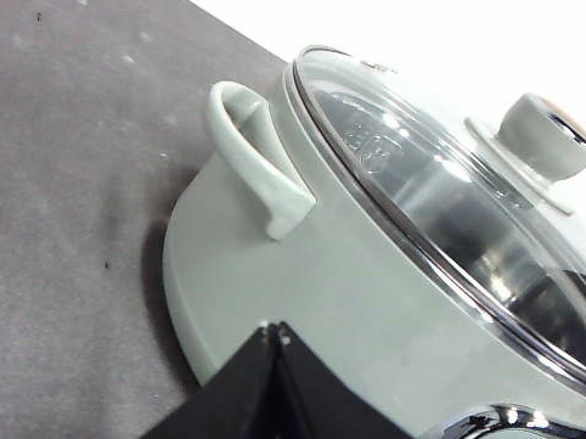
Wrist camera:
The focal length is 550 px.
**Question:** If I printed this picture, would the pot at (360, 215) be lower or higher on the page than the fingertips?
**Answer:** higher

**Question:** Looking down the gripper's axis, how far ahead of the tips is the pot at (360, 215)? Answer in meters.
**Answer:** about 0.072 m

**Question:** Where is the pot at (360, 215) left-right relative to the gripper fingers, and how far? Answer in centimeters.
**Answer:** right: 3.1 cm

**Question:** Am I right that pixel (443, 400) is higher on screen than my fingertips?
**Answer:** no

